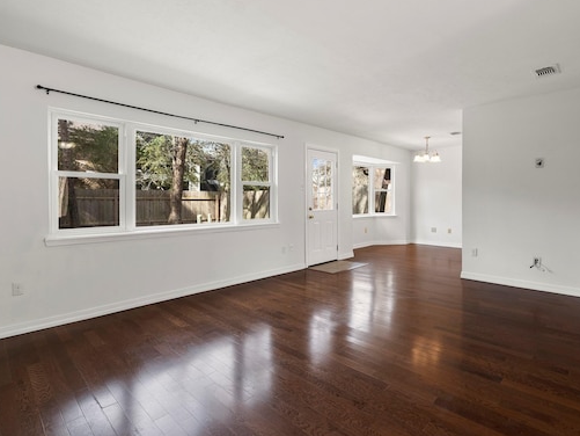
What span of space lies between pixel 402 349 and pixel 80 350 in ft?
8.52

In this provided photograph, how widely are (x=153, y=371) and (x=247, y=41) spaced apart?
2.68 meters

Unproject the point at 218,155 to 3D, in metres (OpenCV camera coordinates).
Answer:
(-1.00, -0.89, 4.63)

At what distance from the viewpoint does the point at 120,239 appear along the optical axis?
371cm

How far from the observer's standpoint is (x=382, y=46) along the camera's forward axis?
2706 millimetres

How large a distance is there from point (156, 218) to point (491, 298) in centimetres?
420

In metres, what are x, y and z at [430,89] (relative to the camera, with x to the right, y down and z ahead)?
(1.72, -1.57, 3.74)

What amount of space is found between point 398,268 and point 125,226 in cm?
417

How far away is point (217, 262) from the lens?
4.53 m

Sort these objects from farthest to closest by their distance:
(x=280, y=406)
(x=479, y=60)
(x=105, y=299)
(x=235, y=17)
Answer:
1. (x=105, y=299)
2. (x=479, y=60)
3. (x=235, y=17)
4. (x=280, y=406)

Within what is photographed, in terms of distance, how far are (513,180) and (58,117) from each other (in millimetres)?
5436

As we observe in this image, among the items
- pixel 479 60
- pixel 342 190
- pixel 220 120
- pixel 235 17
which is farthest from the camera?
pixel 342 190

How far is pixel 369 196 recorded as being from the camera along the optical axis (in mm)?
8139

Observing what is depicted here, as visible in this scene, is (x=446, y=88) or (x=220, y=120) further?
(x=220, y=120)

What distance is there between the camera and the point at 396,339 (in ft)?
8.90

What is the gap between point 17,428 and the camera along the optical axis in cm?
187

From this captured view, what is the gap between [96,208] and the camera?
3.65 m

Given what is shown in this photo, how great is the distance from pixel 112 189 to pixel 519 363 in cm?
417

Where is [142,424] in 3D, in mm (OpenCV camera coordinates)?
(-784, 1117, 1830)

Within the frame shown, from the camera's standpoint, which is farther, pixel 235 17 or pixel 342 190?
pixel 342 190

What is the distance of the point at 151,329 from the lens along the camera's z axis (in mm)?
3138

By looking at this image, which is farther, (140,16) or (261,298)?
(261,298)

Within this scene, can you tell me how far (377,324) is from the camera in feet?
10.0
